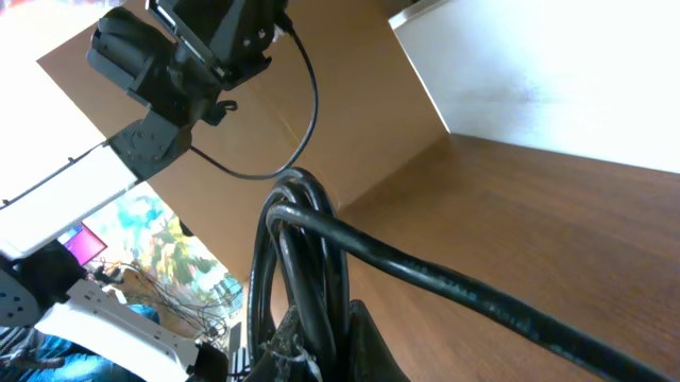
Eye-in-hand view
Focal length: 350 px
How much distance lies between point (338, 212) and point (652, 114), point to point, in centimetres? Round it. 76 cm
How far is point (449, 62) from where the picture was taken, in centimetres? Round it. 85 cm
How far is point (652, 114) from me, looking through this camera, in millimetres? 491 mm
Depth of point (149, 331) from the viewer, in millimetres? 487 mm
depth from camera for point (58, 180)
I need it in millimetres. 381 mm
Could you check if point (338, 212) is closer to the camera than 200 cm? Yes
